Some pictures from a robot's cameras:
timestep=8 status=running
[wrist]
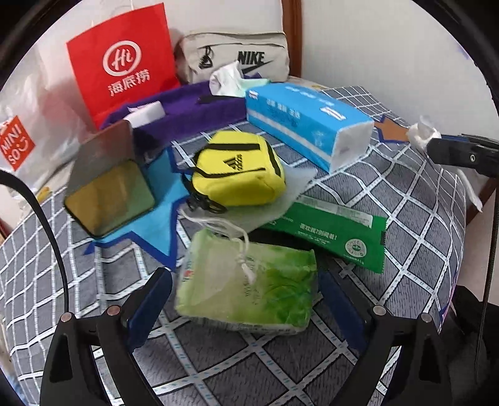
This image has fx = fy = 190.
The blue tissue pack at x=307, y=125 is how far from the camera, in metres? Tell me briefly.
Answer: That's 0.172 meters.
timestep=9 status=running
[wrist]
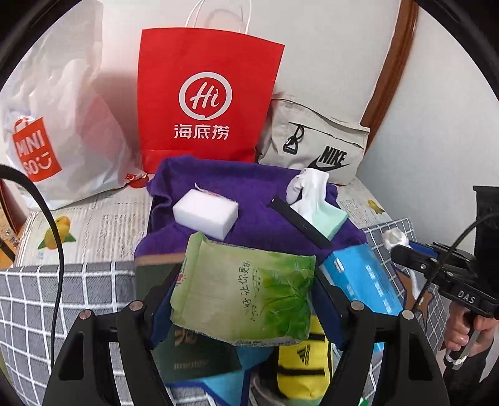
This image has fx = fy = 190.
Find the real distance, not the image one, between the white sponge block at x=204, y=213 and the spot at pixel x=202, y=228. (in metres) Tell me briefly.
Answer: Looks like 0.020 meters.
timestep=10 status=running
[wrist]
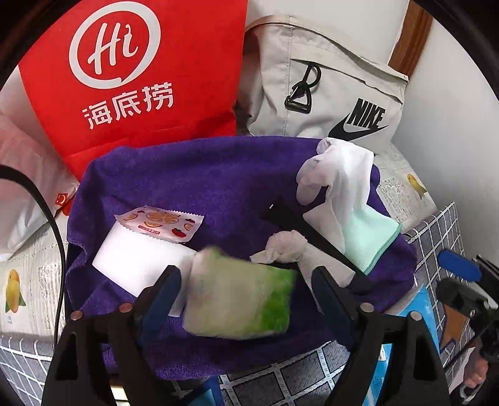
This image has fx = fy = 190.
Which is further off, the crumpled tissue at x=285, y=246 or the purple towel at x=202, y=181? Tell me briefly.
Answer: The purple towel is farther.
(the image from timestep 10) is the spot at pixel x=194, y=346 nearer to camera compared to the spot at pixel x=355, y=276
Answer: Yes
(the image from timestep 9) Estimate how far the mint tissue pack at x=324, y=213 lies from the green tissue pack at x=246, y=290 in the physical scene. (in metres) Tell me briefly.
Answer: Close to 0.281 meters.
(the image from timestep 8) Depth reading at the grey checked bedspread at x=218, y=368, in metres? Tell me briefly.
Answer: About 0.087 meters.
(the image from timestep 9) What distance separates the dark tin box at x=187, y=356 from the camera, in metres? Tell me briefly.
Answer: The depth is 0.117 meters.
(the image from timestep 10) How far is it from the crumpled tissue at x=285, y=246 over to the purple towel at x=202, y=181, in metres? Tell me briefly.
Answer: Approximately 0.112 meters.
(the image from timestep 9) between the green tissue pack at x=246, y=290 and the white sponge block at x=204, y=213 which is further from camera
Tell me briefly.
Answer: I'd go with the white sponge block.
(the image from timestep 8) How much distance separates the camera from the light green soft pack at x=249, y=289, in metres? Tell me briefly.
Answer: I'd estimate 0.098 meters.
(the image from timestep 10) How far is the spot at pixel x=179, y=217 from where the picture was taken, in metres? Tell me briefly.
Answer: Roughly 0.172 meters from the viewpoint.
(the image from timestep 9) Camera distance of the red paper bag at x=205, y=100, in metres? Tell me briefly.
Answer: 0.262 meters or so.
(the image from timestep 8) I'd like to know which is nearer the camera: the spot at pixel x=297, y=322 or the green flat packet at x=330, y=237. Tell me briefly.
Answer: That would be the spot at pixel x=297, y=322.
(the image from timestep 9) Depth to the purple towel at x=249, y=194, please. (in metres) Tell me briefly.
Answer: Approximately 0.353 meters.
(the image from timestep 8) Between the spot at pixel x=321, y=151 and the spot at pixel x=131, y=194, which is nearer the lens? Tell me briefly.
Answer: The spot at pixel x=131, y=194 sits closer.
